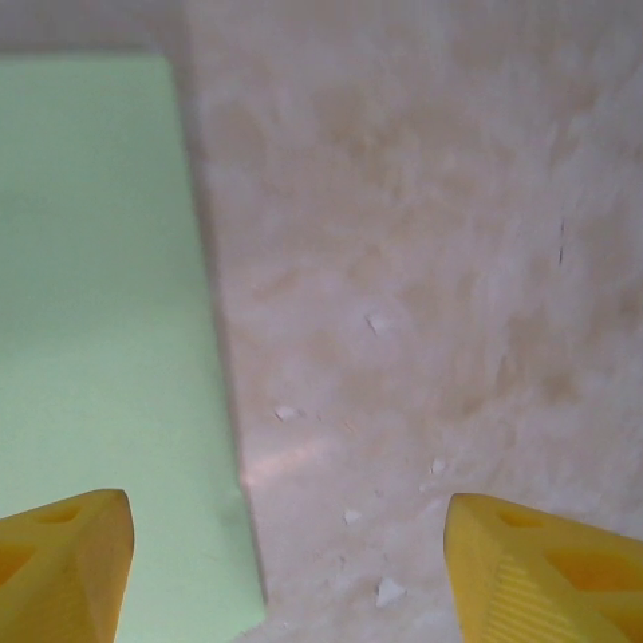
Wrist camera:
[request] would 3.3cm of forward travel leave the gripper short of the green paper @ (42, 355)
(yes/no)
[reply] Yes.
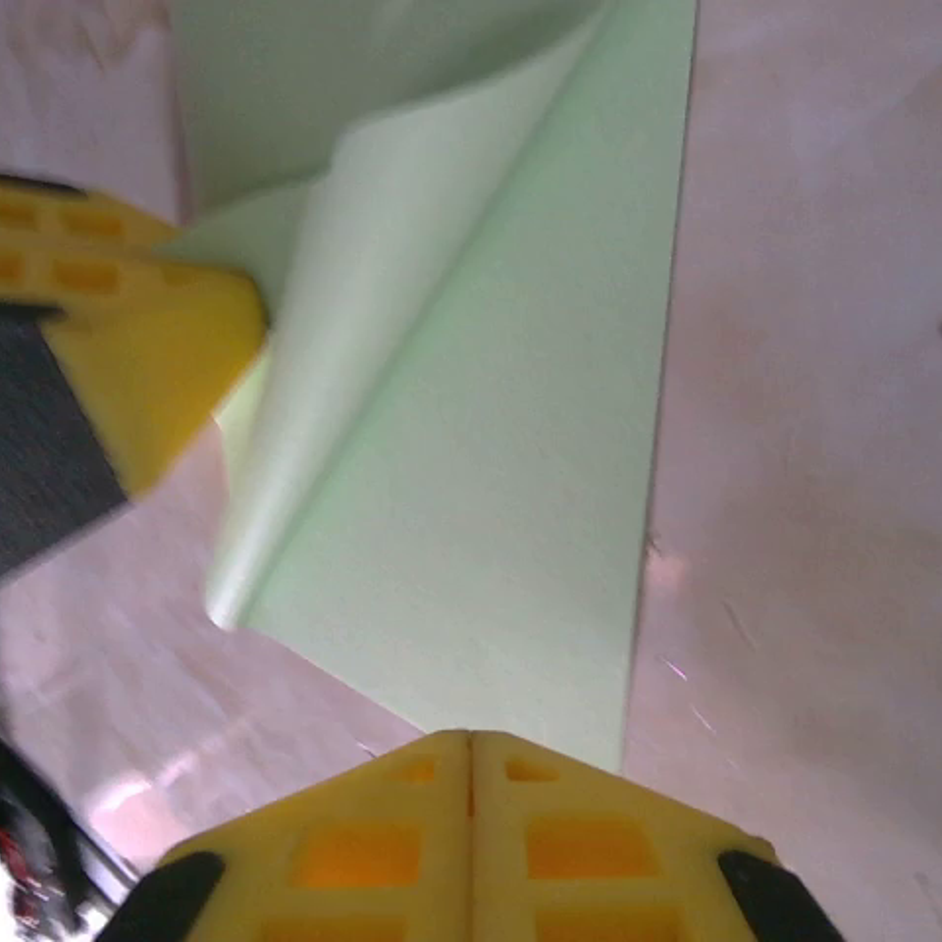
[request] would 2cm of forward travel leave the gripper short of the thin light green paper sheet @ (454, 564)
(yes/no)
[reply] Yes.
